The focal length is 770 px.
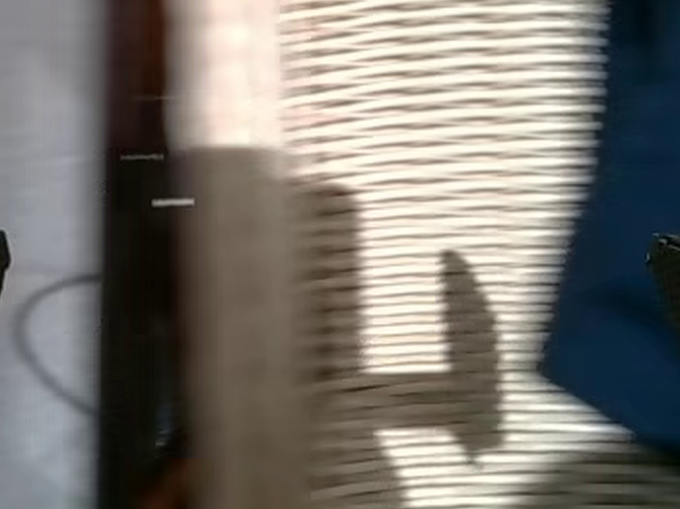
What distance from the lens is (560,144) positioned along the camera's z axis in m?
0.221

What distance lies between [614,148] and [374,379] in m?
0.090

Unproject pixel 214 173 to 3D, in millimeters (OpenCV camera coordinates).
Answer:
(-25, -16, 147)

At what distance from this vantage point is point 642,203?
20.6cm

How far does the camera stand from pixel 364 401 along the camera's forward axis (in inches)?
7.88

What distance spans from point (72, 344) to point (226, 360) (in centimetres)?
43.2

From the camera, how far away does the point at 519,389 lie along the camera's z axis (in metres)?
0.210

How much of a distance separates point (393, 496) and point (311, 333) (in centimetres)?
4.7

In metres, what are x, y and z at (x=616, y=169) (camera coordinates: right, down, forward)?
(0.073, -0.023, 0.211)

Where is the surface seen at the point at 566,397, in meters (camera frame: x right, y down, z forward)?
(0.058, 0.037, 0.210)

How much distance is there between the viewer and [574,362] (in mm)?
205

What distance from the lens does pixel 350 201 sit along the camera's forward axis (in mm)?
204

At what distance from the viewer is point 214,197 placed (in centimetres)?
14.7

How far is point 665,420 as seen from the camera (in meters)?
0.202

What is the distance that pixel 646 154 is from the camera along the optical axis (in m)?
0.208
